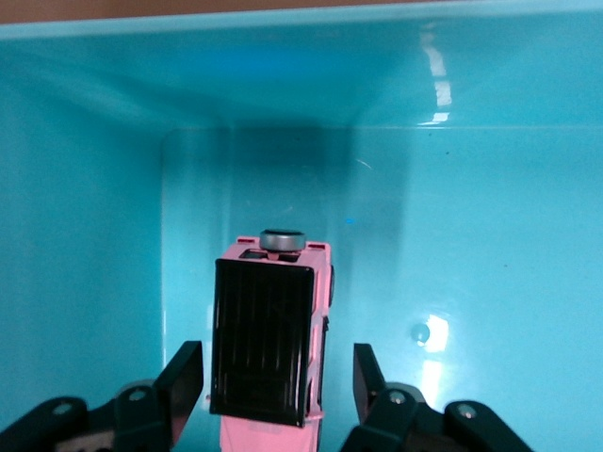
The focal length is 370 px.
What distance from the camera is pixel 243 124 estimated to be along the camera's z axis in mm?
201

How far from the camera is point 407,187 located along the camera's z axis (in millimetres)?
193

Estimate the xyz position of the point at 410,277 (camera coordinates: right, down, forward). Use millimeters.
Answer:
(57, 27, 197)

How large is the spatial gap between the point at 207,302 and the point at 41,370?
0.288ft

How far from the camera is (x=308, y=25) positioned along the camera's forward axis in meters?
0.102

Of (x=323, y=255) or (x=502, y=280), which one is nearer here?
(x=323, y=255)

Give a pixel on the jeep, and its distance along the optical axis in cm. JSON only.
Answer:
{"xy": [271, 353], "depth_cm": 14.7}

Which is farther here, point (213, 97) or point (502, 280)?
point (502, 280)

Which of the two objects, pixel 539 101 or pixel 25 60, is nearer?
pixel 25 60

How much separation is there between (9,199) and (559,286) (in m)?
0.245

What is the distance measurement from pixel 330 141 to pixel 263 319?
10.3 cm

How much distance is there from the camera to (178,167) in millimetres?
213

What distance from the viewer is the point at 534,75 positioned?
5.01 inches

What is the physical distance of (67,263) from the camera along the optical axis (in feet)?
0.498

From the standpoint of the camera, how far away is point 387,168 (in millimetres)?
194

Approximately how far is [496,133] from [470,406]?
13.8 cm

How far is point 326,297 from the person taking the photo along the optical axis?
0.170 m

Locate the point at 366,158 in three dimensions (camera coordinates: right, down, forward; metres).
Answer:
(0.034, -0.037, 0.196)
